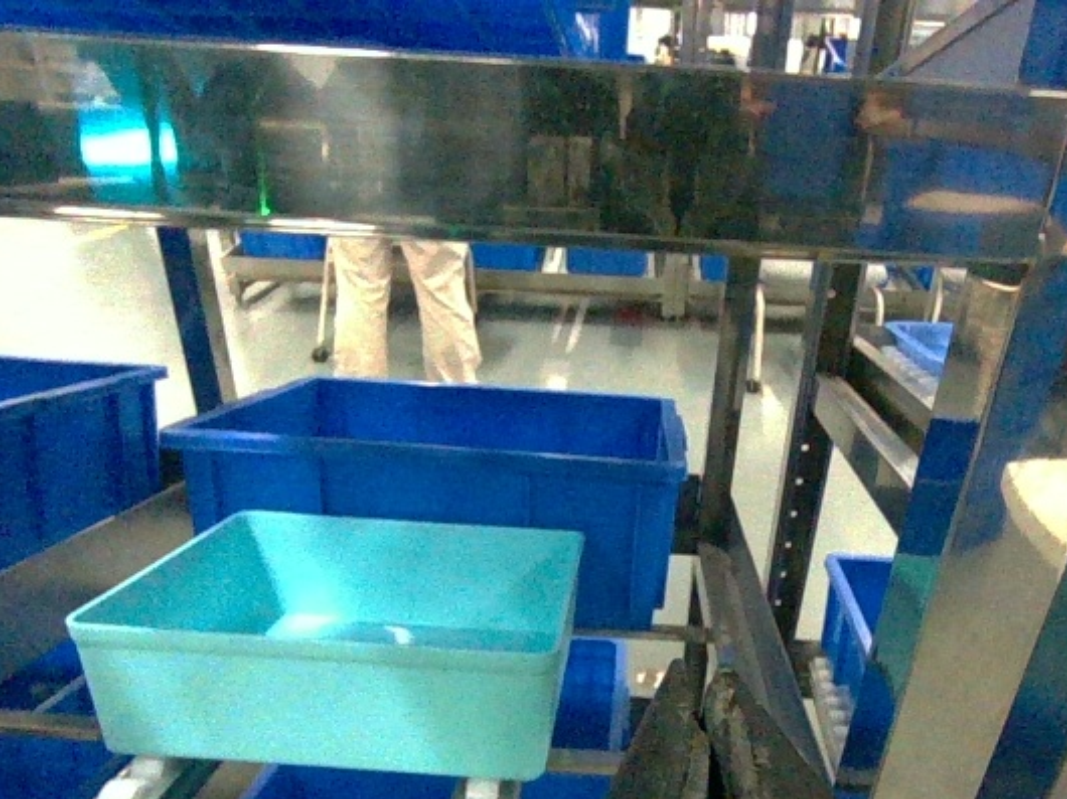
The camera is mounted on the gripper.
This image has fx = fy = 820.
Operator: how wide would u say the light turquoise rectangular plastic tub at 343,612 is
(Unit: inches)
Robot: 13
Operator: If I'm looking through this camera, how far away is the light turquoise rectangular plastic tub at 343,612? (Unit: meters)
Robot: 0.76
